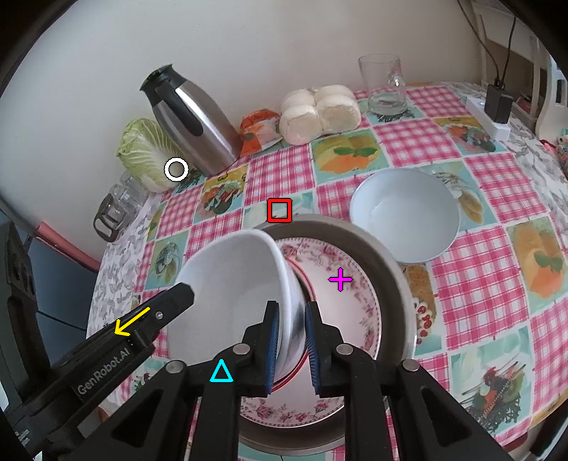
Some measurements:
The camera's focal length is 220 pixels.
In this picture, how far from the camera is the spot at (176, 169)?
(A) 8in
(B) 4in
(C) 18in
(C)
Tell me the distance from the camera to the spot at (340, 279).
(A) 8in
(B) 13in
(A)
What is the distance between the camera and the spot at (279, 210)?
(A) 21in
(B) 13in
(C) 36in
(B)
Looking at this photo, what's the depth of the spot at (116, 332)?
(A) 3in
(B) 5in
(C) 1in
(A)
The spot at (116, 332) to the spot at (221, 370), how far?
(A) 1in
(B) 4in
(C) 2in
(C)
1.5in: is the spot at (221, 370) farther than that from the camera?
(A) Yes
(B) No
(A)
